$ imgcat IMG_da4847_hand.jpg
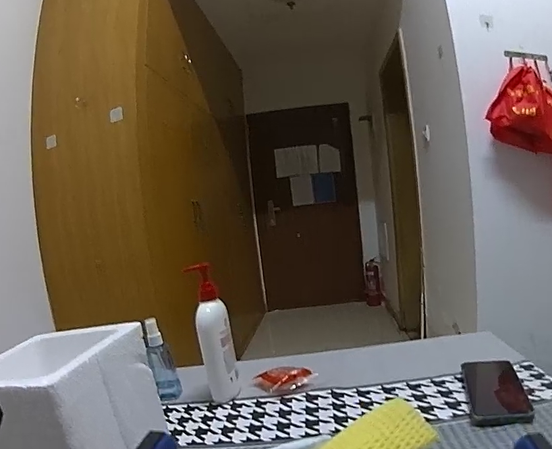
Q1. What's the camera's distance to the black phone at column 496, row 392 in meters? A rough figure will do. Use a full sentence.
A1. The distance between the lens and the black phone at column 496, row 392 is 0.4 meters.

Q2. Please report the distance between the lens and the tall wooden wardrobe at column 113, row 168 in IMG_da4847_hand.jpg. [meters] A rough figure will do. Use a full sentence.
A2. The distance between the lens and the tall wooden wardrobe at column 113, row 168 in IMG_da4847_hand.jpg is 1.6 meters.

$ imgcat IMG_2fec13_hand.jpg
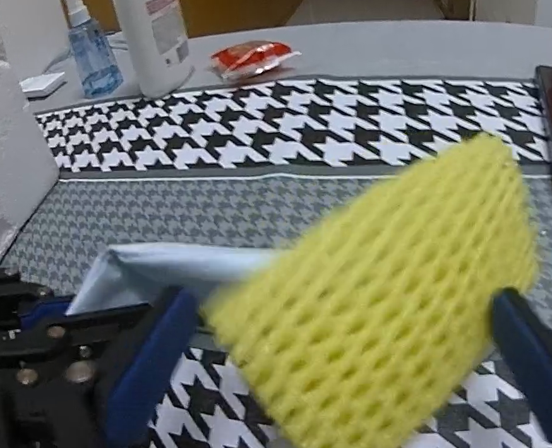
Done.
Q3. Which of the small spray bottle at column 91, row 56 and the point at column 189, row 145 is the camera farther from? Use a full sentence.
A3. Between the point at column 189, row 145 and the small spray bottle at column 91, row 56, the one that lies farther from the camera is the small spray bottle at column 91, row 56.

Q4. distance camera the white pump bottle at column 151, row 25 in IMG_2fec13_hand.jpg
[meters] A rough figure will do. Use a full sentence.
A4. The picture puts the white pump bottle at column 151, row 25 in IMG_2fec13_hand.jpg at a depth of 0.3 meters.

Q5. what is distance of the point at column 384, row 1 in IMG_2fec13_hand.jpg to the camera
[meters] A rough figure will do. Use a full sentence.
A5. By my estimate, the point at column 384, row 1 in IMG_2fec13_hand.jpg is 2.8 meters from the camera.

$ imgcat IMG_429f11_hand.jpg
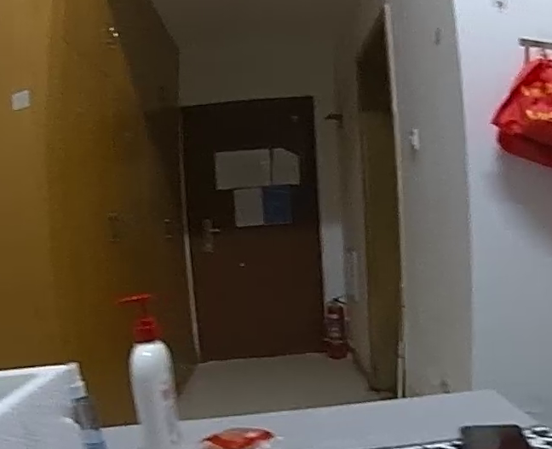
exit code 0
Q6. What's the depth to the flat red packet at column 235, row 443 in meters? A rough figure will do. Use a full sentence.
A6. Relative to the camera, the flat red packet at column 235, row 443 sits at a depth of 0.6 meters.

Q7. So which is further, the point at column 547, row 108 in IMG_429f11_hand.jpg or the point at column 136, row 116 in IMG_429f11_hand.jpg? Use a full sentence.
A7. Between the point at column 136, row 116 in IMG_429f11_hand.jpg and the point at column 547, row 108 in IMG_429f11_hand.jpg, the one that lies farther from the camera is the point at column 136, row 116 in IMG_429f11_hand.jpg.

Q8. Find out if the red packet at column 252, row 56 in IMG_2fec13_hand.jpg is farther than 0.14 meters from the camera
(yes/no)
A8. yes

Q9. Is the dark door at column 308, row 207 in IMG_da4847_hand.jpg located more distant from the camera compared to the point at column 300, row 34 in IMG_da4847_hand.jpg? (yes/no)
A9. yes

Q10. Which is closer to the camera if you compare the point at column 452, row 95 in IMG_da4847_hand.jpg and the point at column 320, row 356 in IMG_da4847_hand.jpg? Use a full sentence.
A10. Of the point at column 452, row 95 in IMG_da4847_hand.jpg and the point at column 320, row 356 in IMG_da4847_hand.jpg, the one in front from the camera's view is the point at column 320, row 356 in IMG_da4847_hand.jpg.

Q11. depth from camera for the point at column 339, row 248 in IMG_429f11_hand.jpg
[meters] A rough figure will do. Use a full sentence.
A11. The distance between the lens and the point at column 339, row 248 in IMG_429f11_hand.jpg is 4.1 meters.

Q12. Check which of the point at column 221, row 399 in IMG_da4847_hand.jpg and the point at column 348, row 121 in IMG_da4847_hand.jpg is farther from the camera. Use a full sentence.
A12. Ranking the point at column 221, row 399 in IMG_da4847_hand.jpg and the point at column 348, row 121 in IMG_da4847_hand.jpg by depth, the farther comes out as the point at column 348, row 121 in IMG_da4847_hand.jpg.

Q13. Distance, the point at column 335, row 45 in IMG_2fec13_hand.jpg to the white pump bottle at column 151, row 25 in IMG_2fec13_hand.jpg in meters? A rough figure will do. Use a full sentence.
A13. The 3D distance between the point at column 335, row 45 in IMG_2fec13_hand.jpg and the white pump bottle at column 151, row 25 in IMG_2fec13_hand.jpg comes to 0.2 meters.

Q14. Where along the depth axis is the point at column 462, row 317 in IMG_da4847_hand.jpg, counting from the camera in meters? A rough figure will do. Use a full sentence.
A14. By my estimate, the point at column 462, row 317 in IMG_da4847_hand.jpg is 1.5 meters from the camera.

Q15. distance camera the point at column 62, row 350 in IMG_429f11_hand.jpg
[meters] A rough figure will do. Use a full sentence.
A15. The camera is separated from the point at column 62, row 350 in IMG_429f11_hand.jpg by 1.6 meters.

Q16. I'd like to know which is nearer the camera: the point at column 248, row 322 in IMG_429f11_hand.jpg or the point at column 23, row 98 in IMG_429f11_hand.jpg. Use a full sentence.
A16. Between the point at column 248, row 322 in IMG_429f11_hand.jpg and the point at column 23, row 98 in IMG_429f11_hand.jpg, the one more in the foreground is the point at column 23, row 98 in IMG_429f11_hand.jpg.

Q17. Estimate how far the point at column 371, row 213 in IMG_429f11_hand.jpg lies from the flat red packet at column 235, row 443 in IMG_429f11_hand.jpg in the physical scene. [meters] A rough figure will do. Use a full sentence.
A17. The distance of the flat red packet at column 235, row 443 in IMG_429f11_hand.jpg from the point at column 371, row 213 in IMG_429f11_hand.jpg is about 2.5 meters.

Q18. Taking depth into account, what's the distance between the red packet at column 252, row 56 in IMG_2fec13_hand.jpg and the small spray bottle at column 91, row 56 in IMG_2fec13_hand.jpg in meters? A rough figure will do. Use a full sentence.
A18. Between the red packet at column 252, row 56 in IMG_2fec13_hand.jpg and the small spray bottle at column 91, row 56 in IMG_2fec13_hand.jpg, the distance is 0.2 meters.

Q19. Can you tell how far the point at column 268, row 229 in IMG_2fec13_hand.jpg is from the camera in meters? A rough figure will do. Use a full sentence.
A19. The point at column 268, row 229 in IMG_2fec13_hand.jpg lies at roughly 0.2 meters from the camera.

